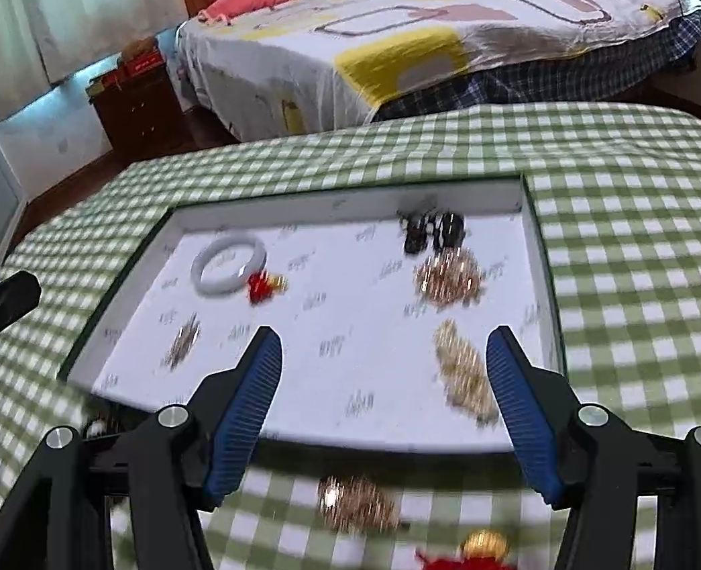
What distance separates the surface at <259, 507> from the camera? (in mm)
198 millimeters.
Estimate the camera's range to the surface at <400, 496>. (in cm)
18.8 centimeters.
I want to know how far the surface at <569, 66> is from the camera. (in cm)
68.1 centimeters.
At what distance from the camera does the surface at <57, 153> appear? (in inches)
78.7 inches.
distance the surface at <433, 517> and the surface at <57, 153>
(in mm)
2751 millimeters.
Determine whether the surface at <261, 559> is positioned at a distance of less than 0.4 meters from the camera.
Yep.
